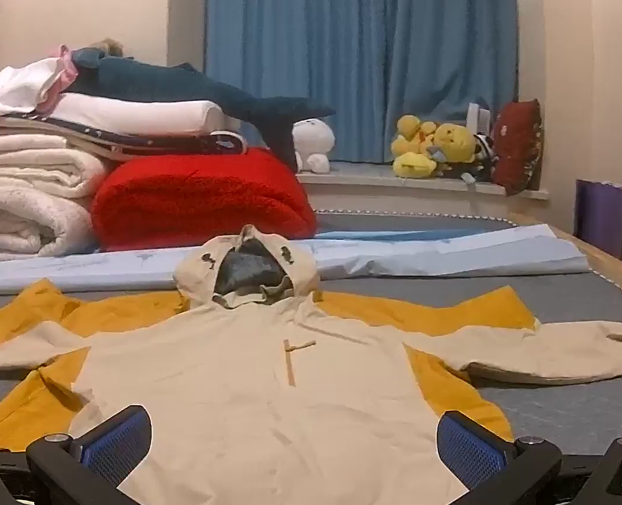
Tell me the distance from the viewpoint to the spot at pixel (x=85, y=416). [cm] It's about 42 centimetres away.
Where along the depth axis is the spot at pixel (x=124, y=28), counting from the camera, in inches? Looks like 56 inches.
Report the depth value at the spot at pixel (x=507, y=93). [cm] 215 centimetres, roughly.
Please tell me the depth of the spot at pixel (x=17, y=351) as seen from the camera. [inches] The camera is 22 inches from the spot at pixel (x=17, y=351).
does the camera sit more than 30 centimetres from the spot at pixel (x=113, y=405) yes
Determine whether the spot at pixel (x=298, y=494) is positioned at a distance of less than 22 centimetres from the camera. no
